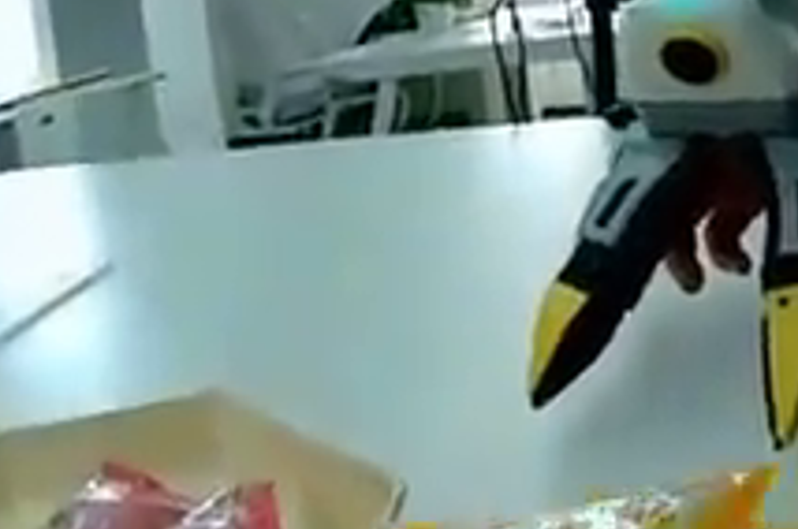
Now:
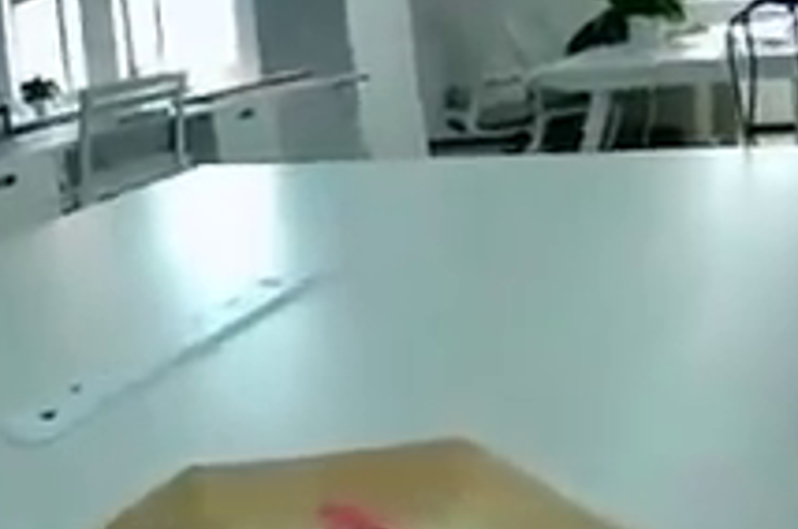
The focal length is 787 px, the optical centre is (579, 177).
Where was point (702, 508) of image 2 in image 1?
[434, 444]
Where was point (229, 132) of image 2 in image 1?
[31, 139]
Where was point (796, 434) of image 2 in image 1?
[525, 375]
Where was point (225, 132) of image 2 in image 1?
[28, 139]
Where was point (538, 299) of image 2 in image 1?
[302, 274]
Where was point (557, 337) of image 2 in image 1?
[316, 305]
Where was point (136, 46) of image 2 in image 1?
out of view
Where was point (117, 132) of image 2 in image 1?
out of view
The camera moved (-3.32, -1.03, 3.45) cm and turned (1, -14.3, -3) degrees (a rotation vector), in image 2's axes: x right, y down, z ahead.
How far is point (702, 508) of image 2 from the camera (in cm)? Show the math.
Same point in image 1: (434, 444)
Lens distortion: too large to triangulate
Estimated depth ≈ 26.8 cm
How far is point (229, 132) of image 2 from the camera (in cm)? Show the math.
Same point in image 1: (31, 139)
Lens distortion: too large to triangulate
Estimated depth ≈ 273.5 cm
